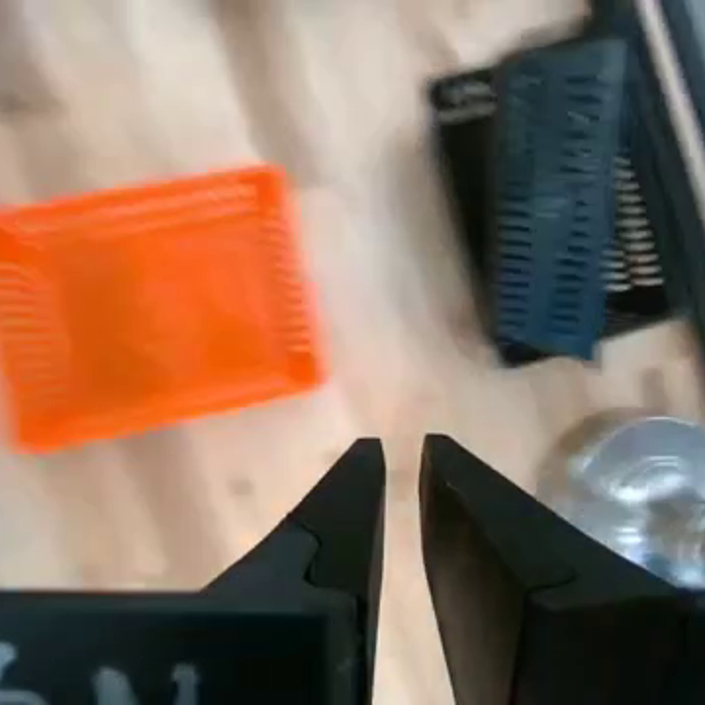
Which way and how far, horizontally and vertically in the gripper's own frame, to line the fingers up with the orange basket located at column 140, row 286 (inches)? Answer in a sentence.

You'd move 4.7 in left and 1.2 in down.

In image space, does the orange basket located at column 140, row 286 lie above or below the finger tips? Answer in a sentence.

In the picture, the orange basket located at column 140, row 286 is above the finger tips.

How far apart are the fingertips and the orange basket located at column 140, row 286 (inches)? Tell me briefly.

Approximately 10.7 in.

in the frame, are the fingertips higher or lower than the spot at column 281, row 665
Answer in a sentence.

In the frame, the fingertips appear higher than the spot at column 281, row 665.

